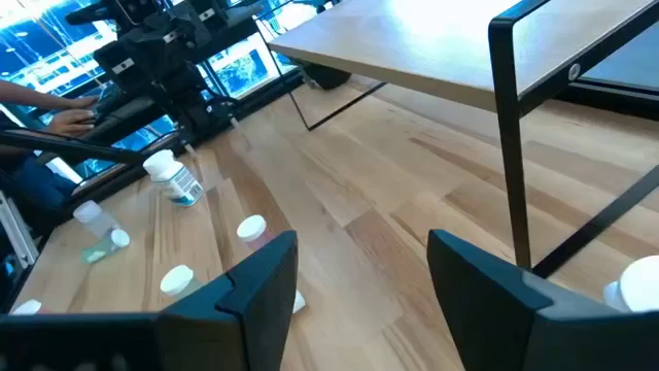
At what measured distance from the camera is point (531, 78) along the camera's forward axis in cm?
15.0

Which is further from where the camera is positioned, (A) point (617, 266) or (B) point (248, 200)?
(B) point (248, 200)

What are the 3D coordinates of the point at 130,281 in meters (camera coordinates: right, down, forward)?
(-0.259, 0.121, 0.416)

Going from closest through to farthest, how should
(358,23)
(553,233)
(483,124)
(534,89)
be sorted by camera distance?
1. (534,89)
2. (553,233)
3. (358,23)
4. (483,124)

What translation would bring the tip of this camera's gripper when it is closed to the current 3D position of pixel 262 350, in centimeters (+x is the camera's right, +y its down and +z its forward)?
(-2.6, 1.6, -3.9)

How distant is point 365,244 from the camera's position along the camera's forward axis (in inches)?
12.48

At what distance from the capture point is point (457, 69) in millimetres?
183

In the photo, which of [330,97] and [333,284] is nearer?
[333,284]

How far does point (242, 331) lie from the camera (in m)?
0.059

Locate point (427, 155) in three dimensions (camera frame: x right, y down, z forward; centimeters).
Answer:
(10.6, -3.6, 38.7)

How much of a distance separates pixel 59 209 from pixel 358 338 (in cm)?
71.6

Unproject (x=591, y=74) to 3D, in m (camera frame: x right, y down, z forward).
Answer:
(0.289, -0.126, 0.373)

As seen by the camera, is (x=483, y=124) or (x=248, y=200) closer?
(x=483, y=124)

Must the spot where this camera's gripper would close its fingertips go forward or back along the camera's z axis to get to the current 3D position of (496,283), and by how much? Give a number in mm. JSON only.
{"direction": "back", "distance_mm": 41}

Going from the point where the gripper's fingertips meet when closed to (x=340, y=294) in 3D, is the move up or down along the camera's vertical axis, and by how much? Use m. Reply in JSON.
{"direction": "down", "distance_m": 0.074}

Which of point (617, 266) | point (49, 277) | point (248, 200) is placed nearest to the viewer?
point (617, 266)

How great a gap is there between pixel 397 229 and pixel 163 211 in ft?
1.308

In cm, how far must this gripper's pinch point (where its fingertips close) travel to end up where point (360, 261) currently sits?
20.1

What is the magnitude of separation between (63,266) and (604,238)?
68.8 cm

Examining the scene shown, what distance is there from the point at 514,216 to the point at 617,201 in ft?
0.434

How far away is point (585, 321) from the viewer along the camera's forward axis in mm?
48

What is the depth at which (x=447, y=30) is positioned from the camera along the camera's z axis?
236mm

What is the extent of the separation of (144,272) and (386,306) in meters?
0.324

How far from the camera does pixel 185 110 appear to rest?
668mm

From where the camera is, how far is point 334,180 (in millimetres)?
417

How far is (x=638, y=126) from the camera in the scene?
30.1cm

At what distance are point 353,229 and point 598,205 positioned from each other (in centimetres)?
20.6
